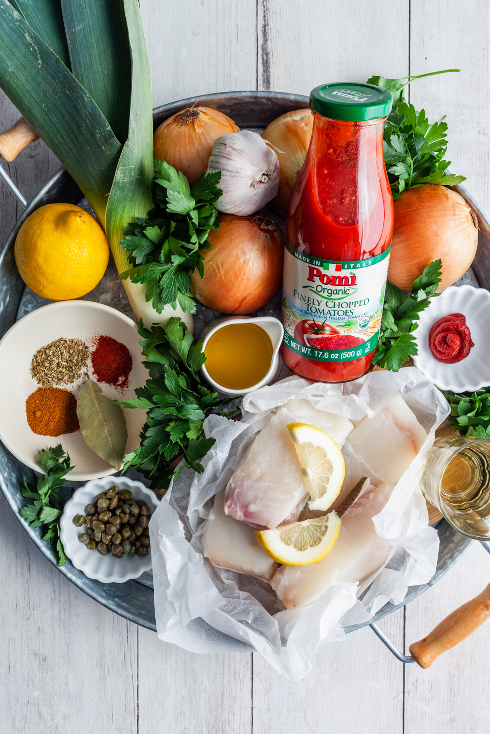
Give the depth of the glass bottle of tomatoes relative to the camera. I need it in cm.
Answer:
The z-distance from the camera to the glass bottle of tomatoes is 41.2 centimeters.
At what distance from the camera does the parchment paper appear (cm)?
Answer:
From where the picture was taken, the parchment paper is about 49.1 centimeters away.
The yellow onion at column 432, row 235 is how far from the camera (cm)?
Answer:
Along the camera's viewing axis, the yellow onion at column 432, row 235 is 46.7 centimeters out.
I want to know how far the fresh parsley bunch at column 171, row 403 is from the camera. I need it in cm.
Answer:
The fresh parsley bunch at column 171, row 403 lies at roughly 46.2 centimeters from the camera.
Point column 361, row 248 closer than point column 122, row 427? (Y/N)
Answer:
Y
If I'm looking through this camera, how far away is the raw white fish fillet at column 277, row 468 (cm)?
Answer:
By my estimate, the raw white fish fillet at column 277, row 468 is 46.8 centimeters from the camera.
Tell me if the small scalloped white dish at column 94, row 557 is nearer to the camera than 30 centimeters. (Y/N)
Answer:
N
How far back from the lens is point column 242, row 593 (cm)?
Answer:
The range from the camera to point column 242, row 593 is 48.3 centimeters.
